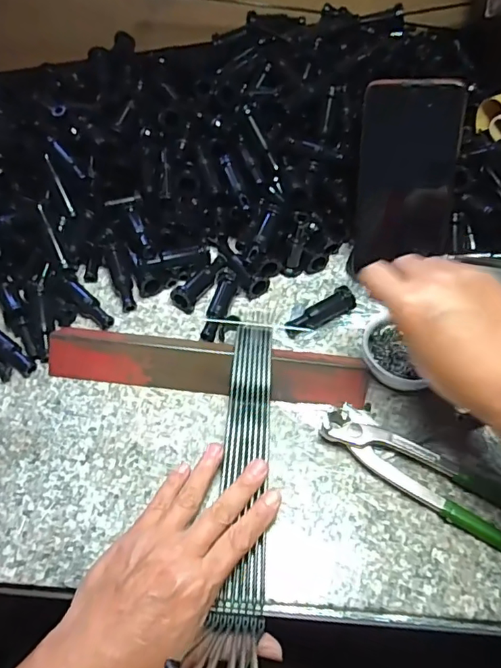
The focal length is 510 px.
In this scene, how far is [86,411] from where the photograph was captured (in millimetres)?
415

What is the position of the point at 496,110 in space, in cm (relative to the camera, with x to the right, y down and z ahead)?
(24.8, -22.5, 51.7)

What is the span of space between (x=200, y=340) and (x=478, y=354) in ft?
0.78

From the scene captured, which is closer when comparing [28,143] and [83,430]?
[83,430]

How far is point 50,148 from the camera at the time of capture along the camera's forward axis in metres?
0.50

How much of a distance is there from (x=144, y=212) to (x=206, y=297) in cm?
11.2

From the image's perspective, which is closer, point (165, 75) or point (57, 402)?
point (57, 402)

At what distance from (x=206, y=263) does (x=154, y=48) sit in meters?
0.34

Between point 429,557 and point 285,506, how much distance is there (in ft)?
0.34

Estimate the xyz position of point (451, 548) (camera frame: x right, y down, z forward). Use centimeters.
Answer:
(14.2, 15.2, 36.2)

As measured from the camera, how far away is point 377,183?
0.45 meters

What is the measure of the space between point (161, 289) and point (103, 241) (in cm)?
7.2

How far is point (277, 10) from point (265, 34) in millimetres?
28

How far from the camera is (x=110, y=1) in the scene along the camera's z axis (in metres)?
0.61

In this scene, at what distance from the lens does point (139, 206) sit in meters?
0.51

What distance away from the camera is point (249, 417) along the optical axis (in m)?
0.40

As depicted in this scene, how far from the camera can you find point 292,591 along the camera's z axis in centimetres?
34.3

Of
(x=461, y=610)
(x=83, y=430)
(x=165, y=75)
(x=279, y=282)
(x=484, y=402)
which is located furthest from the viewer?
(x=165, y=75)

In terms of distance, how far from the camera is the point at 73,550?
35.4cm

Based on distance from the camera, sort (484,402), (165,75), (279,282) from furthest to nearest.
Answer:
(165,75) > (279,282) > (484,402)

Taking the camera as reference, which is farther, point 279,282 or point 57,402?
point 279,282

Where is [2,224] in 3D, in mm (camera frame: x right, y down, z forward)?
(-225, -99, 465)

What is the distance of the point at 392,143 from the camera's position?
0.43 metres
